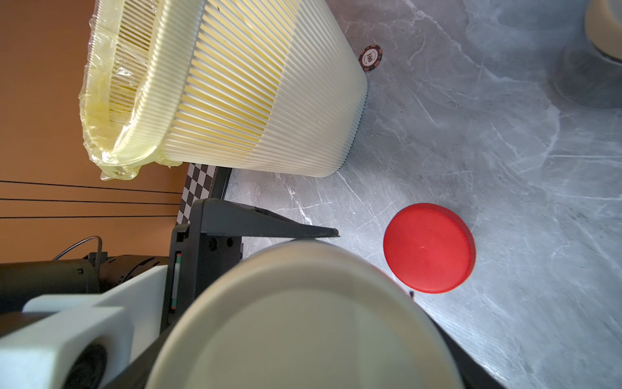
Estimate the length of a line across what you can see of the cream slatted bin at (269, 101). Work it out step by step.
Actual size ~ 38.3 cm
Opposite edges: (82, 90), (367, 90)
Size in the image = 367 - 82 = 285 px
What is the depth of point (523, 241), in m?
0.243
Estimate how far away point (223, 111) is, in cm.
17.2
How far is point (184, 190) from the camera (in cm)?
65.8
